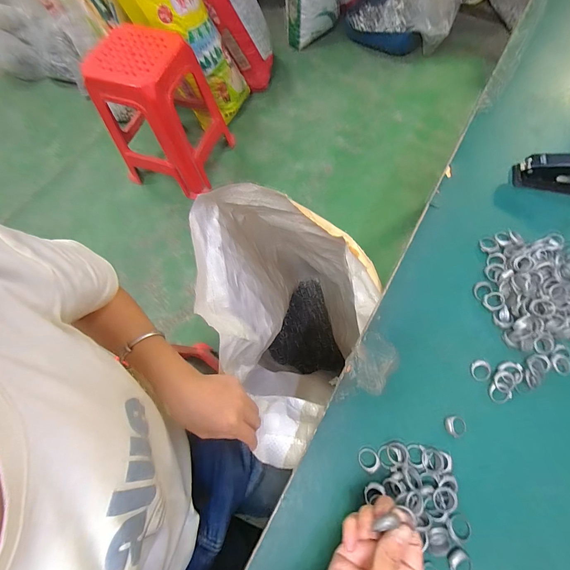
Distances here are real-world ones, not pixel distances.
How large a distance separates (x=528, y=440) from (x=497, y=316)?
0.457ft

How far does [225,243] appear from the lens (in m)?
0.53

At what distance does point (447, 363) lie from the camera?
35.9cm

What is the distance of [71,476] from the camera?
7.98 inches

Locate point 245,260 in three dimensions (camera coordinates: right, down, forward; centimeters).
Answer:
(-7.6, -4.7, 56.6)

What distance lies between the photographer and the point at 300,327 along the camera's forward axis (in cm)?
104.1

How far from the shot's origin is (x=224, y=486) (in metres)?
0.43

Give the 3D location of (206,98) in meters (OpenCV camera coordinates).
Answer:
(-0.316, -0.752, 1.206)

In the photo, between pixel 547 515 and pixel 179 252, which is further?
pixel 179 252

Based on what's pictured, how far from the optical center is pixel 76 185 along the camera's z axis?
161.4 centimetres

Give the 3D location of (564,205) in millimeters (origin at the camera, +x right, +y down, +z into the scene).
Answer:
(400, -114, 428)

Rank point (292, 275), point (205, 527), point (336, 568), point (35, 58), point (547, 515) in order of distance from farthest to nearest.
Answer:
point (35, 58) > point (292, 275) > point (205, 527) > point (547, 515) > point (336, 568)

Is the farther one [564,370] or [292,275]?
[292,275]

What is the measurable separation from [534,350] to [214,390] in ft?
1.25

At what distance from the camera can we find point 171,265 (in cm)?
123.5

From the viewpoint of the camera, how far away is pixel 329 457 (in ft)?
1.07

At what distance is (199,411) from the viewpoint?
1.100ft

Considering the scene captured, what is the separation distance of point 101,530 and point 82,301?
0.19 metres

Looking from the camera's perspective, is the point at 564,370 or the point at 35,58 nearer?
the point at 564,370

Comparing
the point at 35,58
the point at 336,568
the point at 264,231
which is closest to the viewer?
the point at 336,568

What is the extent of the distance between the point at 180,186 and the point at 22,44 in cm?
167.3

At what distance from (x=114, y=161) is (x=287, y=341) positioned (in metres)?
1.26

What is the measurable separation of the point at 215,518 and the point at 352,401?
0.871ft
